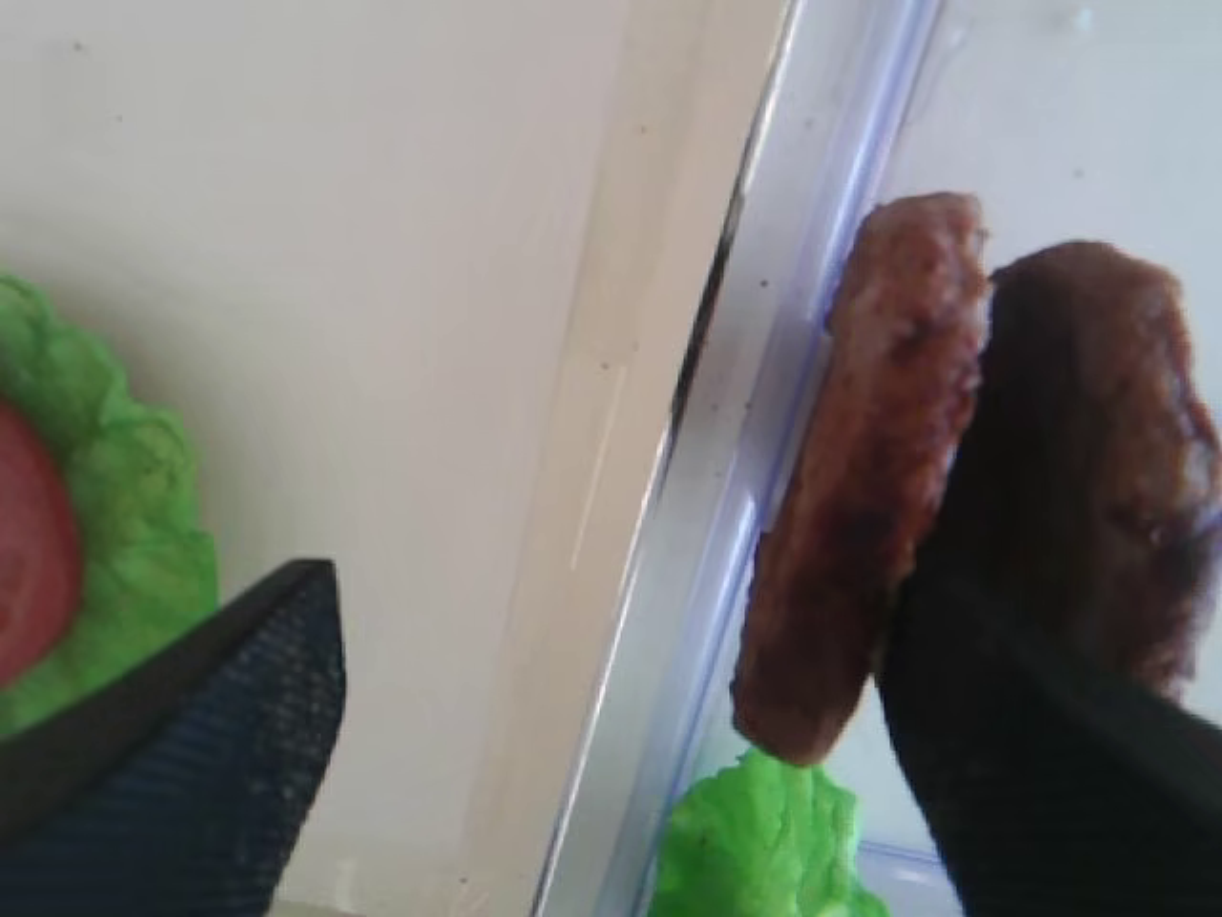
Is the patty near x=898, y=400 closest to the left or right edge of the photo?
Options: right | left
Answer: right
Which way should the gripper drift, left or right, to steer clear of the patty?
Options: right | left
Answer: left
